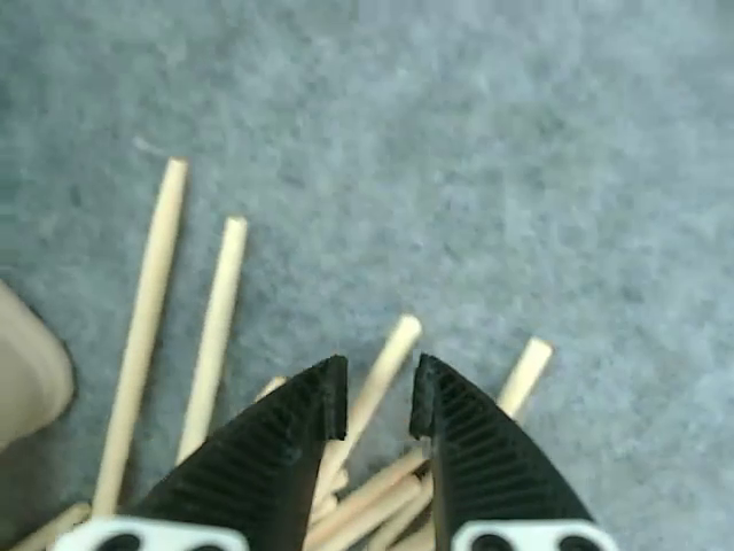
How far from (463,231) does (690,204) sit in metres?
0.048

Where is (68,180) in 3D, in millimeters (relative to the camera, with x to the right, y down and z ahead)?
(-68, -21, 113)

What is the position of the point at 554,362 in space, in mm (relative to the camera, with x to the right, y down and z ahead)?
(43, 21, 127)

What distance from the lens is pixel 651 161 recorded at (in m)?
0.107

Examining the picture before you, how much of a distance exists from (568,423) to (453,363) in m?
0.035

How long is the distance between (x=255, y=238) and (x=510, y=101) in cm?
6.2

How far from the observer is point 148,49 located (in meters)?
0.102

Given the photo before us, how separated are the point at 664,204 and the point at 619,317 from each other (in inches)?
1.08

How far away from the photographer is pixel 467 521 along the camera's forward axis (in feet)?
0.264

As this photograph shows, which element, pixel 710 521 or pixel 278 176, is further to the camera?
pixel 710 521

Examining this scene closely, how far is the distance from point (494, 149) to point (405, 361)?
0.054 metres

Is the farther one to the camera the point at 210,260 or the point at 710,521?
the point at 710,521

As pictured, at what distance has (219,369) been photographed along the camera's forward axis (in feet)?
0.409

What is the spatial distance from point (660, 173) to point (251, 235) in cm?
8.9

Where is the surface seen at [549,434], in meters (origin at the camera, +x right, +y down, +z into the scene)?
(0.044, 0.041, 0.135)

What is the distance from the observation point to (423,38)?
0.329ft

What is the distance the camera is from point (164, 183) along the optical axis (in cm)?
11.0

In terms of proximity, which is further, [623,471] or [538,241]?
[623,471]

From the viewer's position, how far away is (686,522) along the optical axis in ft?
0.481

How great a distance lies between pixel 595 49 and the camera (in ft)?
0.328

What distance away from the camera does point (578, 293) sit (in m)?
0.119
